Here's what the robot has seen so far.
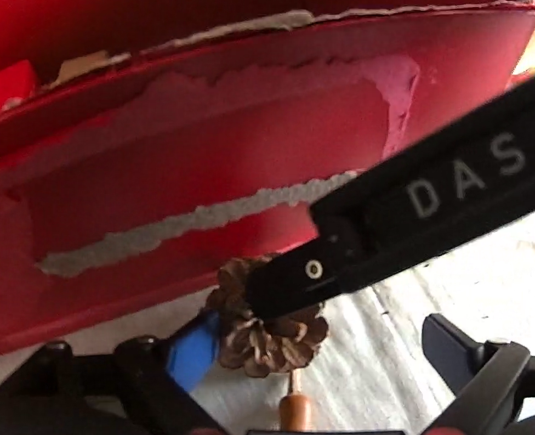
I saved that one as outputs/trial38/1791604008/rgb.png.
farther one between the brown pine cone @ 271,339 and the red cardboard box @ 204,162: The brown pine cone.
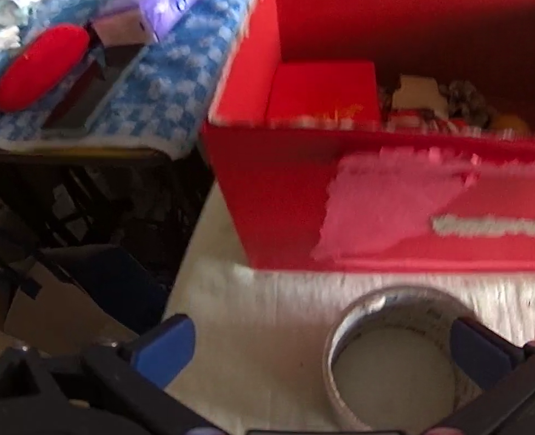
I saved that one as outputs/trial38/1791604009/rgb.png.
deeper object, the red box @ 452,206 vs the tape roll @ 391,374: The tape roll.
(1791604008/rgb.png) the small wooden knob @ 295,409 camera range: 14 centimetres.
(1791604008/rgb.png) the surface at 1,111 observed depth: 8 centimetres.
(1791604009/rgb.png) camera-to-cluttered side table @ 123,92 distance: 44 centimetres.
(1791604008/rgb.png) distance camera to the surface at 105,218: 12 centimetres.
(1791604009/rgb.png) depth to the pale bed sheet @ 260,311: 26 centimetres.
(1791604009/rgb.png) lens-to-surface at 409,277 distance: 25 centimetres.
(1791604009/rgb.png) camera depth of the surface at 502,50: 29 centimetres.
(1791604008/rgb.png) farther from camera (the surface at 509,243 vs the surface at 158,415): The surface at 509,243.
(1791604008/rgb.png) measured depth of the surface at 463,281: 19 centimetres.
